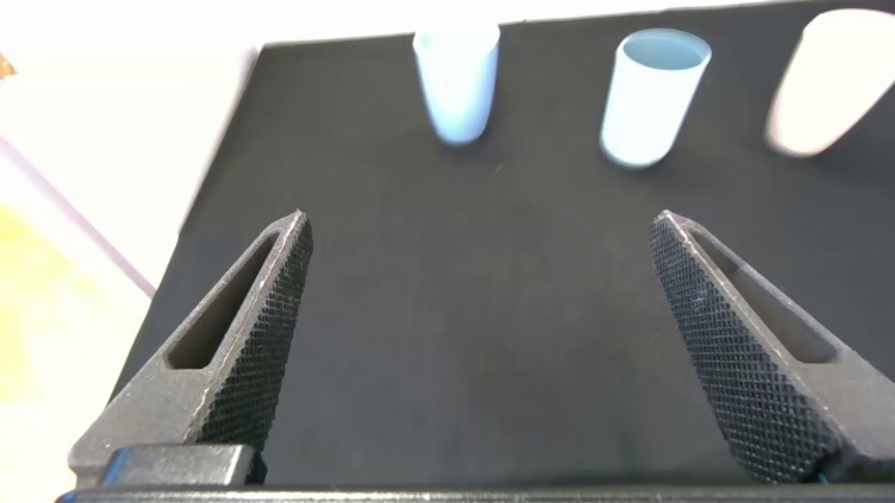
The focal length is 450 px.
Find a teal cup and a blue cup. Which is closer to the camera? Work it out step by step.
Teal cup: pixel (650, 95), depth ≈ 37.3 cm
Blue cup: pixel (457, 81), depth ≈ 41.2 cm
Compare the depths: 37.3 < 41.2
Closer to the camera: teal cup
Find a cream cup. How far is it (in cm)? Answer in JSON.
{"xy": [828, 81], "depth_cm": 36.1}
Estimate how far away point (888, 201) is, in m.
0.383
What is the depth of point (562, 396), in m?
0.303
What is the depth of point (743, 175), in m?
0.412
